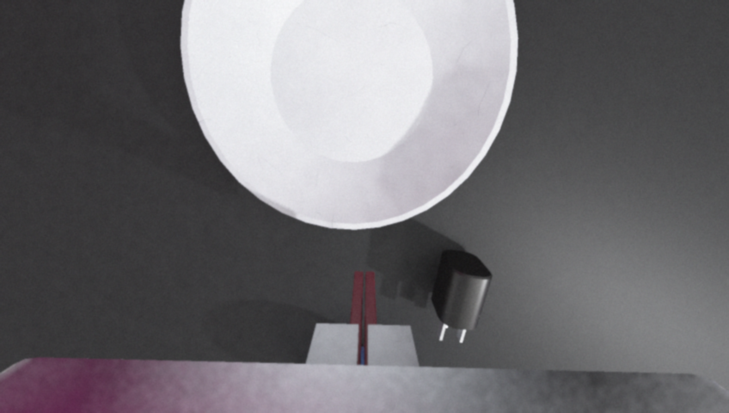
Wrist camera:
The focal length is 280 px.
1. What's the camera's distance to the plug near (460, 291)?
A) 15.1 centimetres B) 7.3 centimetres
A
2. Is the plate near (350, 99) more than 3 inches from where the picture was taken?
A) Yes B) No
A
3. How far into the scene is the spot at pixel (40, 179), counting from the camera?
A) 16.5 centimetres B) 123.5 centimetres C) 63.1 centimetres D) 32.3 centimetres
A
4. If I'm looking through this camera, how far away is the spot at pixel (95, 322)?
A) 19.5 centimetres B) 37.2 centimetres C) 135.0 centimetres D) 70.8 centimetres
A
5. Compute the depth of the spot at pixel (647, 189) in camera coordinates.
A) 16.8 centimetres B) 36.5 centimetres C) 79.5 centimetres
A
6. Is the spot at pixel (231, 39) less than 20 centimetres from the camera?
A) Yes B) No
A
